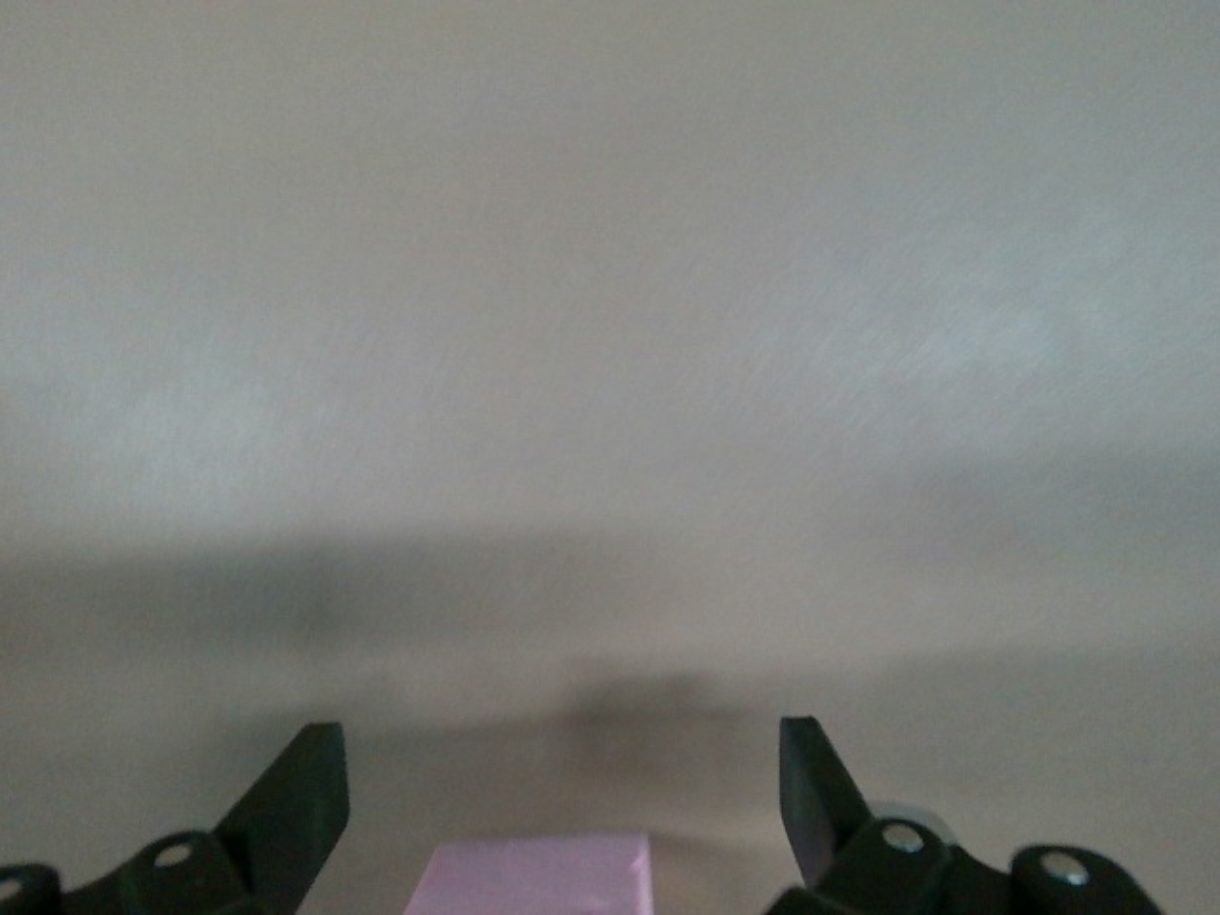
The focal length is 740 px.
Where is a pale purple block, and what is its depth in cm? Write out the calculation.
Pixel: (557, 875)
Edge pixels: (426, 874), (649, 874)
Size in the image = 649 - 426 = 223 px
Real size ≈ 6.1 cm
Depth = focal length × real size / size in the image = 740 × 6.1 / 223 = 20.2 cm
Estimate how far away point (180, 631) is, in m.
0.220
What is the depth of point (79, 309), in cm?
22.2
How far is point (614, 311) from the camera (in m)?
0.214
